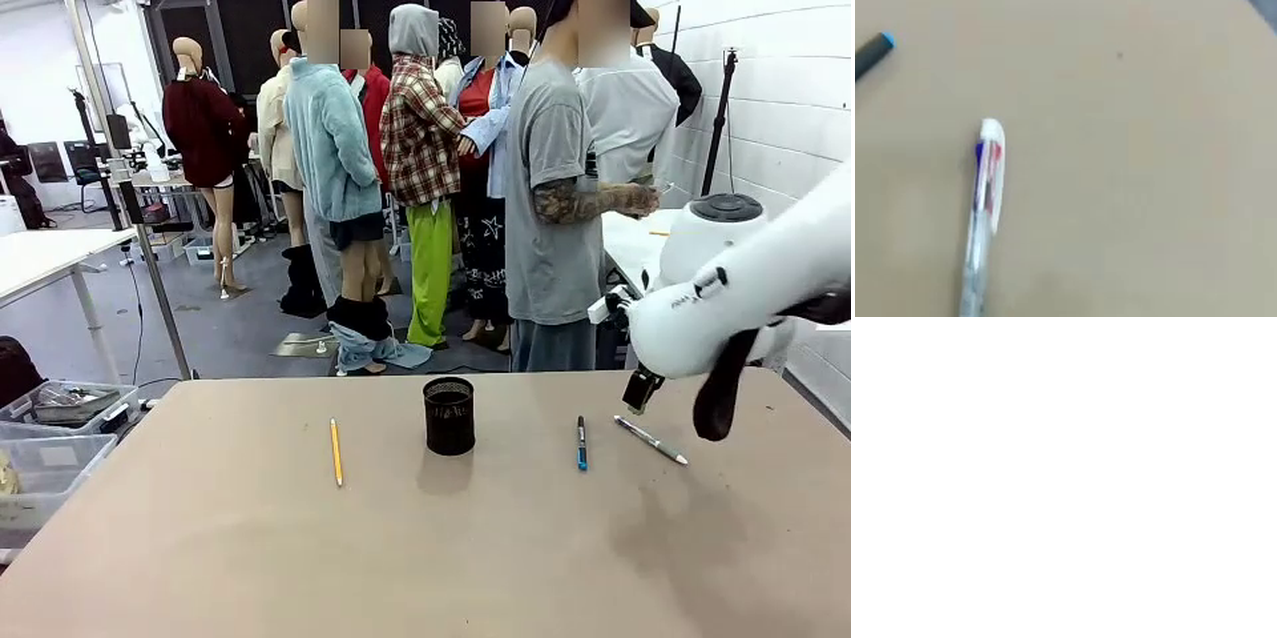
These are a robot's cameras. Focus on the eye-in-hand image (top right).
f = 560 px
**Checking: how far is the silver-white pen at <978, 274> from my camera right now?**
Roughly 24.2 cm.

**What's the camera depth reading for the surface at <942, 37>?**
I'd say 25.2 cm.

**The surface at <1039, 36> from the surface at <967, 156>, distance?**
Somewhere around 7.1 cm.

**Estimate the distance between the camera and the surface at <973, 34>.**
It's roughly 25.9 cm from the lens.

